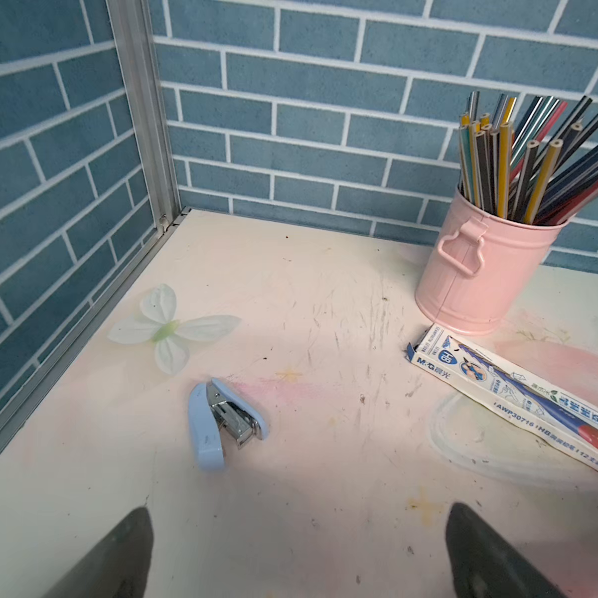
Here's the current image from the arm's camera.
- How far apart sideways are the gripper tips and the small blue stapler seen at column 220, row 424, and in what direction?
- Around 5.3cm left.
- how far is the small blue stapler seen at column 220, row 424 in front of gripper along the direction its pointing
- Approx. 12.8cm.
